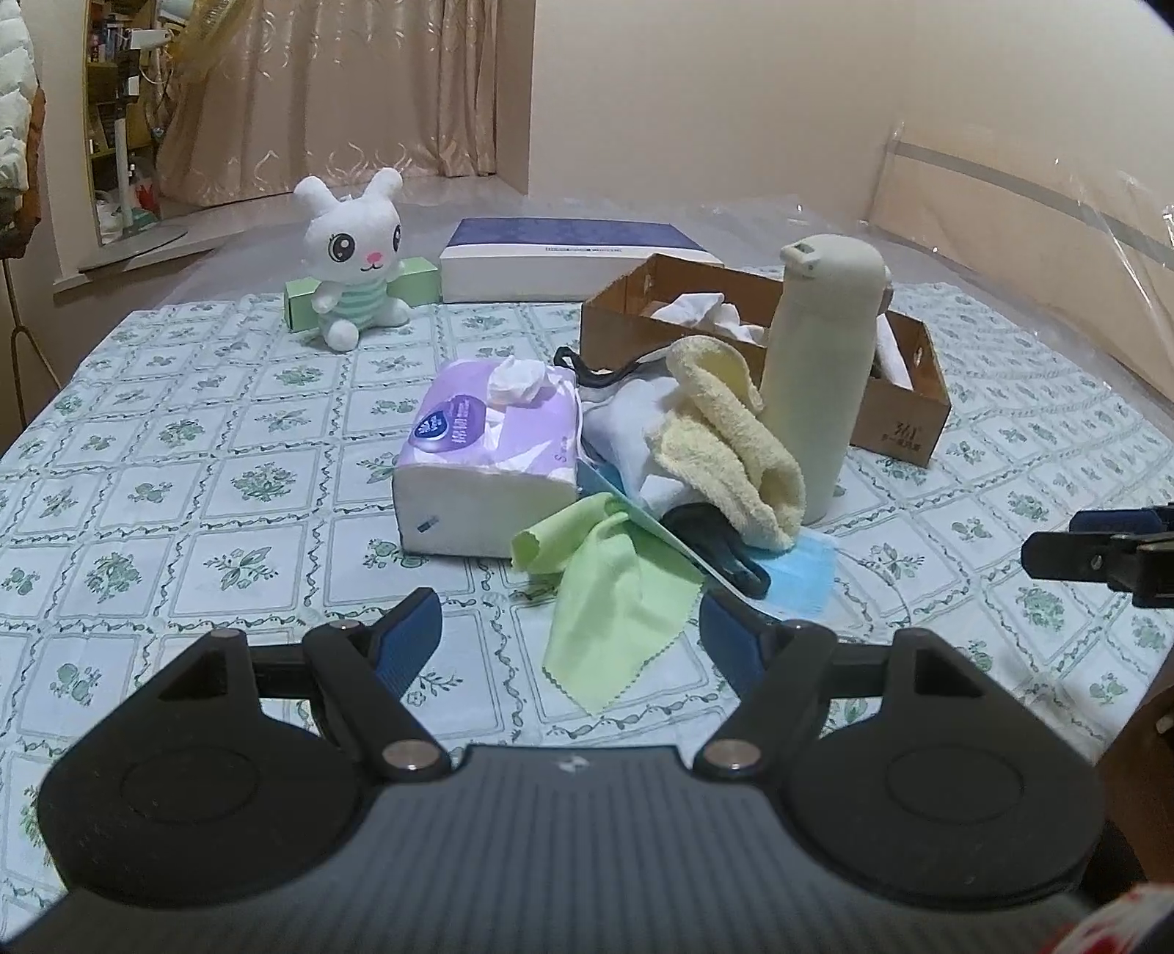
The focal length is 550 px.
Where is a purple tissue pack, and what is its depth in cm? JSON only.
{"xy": [489, 459], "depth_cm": 27.3}
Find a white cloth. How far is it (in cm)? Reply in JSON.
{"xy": [624, 434], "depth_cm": 34.0}
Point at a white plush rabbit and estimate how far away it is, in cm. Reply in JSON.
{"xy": [353, 257], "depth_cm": 48.3}
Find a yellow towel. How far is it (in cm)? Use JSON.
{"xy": [723, 448], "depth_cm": 30.5}
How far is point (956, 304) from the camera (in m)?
0.88
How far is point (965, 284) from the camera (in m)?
1.04
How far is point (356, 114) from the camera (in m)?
1.62
